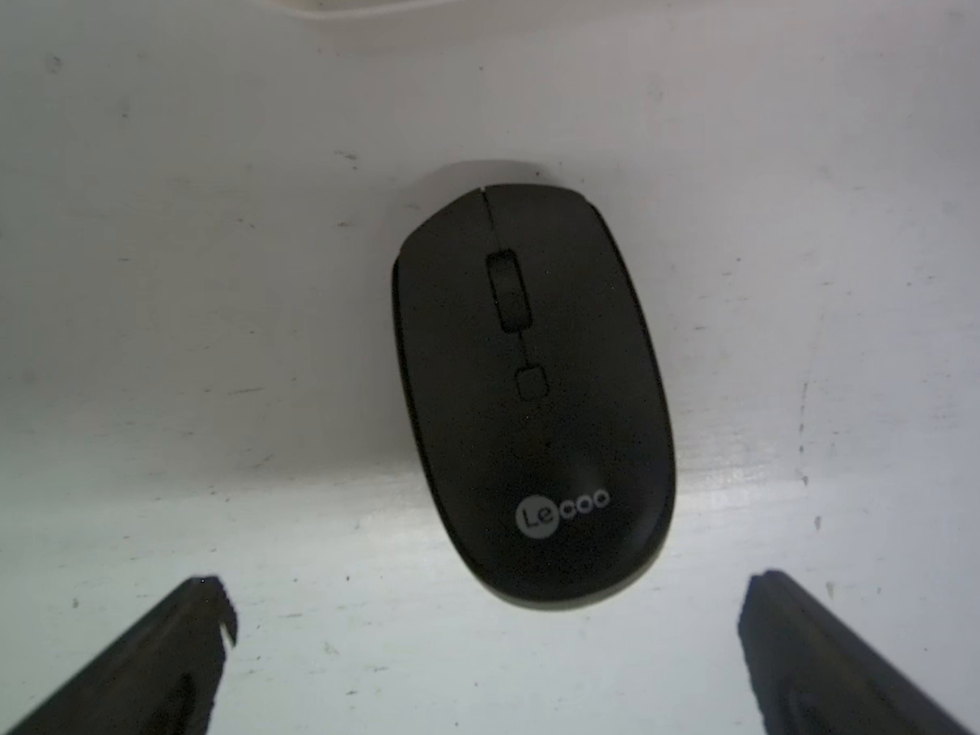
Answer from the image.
Measure how far the black Lecoo mouse near <532, 393> is from the gripper's fingertips.
A) 4 cm
B) 3 cm
C) 6 cm
D) 9 cm

A) 4 cm

